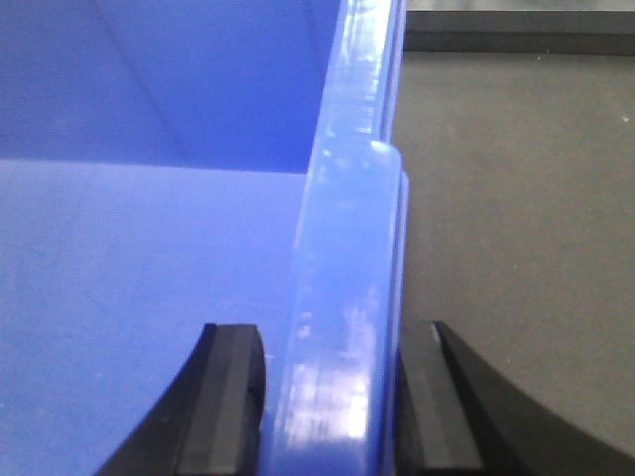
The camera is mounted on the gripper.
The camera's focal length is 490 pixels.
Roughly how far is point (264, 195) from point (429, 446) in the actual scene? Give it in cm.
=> About 25.5 cm
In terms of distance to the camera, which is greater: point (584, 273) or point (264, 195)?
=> Point (584, 273)
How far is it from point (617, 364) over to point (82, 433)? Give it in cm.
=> About 49.6 cm
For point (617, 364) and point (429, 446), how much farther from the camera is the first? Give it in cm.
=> About 42.8 cm
